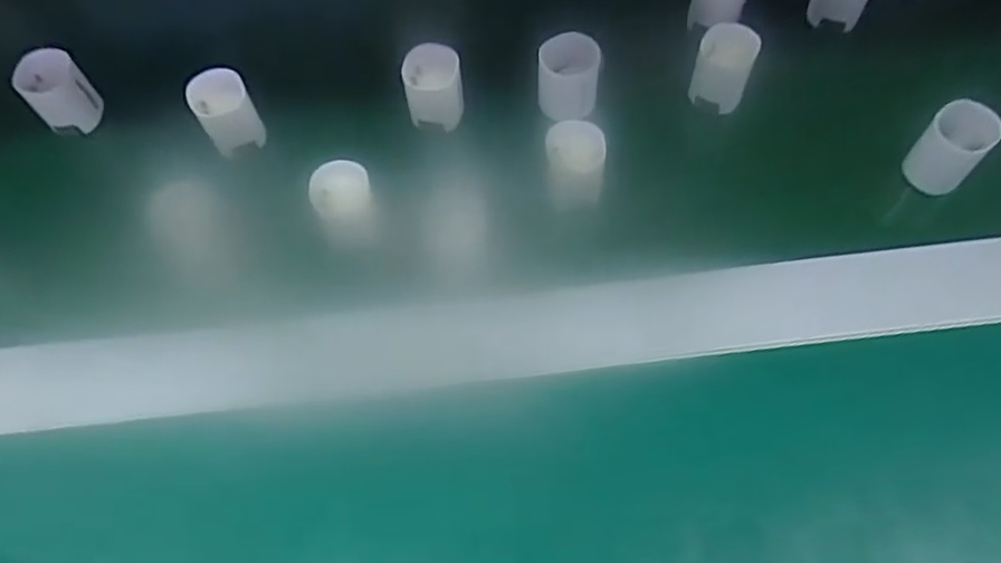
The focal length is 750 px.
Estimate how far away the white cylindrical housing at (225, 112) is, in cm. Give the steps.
Edge pixels: (205, 70), (241, 146)
Actual span ≈ 4.3 cm
Span in the image = √((241 - 205)² + (146 - 70)²) = 84 px
Distance from the camera = focal length × actual span / span in the image = 750 × 4.3 / 84 = 38.4 cm
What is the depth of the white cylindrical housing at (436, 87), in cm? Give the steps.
Edge pixels: (437, 43), (445, 131)
Actual span ≈ 4.6 cm
Span in the image = √((445 - 437)² + (131 - 43)²) = 88 px
Distance from the camera = focal length × actual span / span in the image = 750 × 4.6 / 88 = 39.2 cm
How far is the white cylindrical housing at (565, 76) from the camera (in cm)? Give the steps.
Edge pixels: (569, 32), (569, 119)
Actual span ≈ 4.5 cm
Span in the image = 119 - 32 = 87 px
Distance from the camera = focal length × actual span / span in the image = 750 × 4.5 / 87 = 38.8 cm
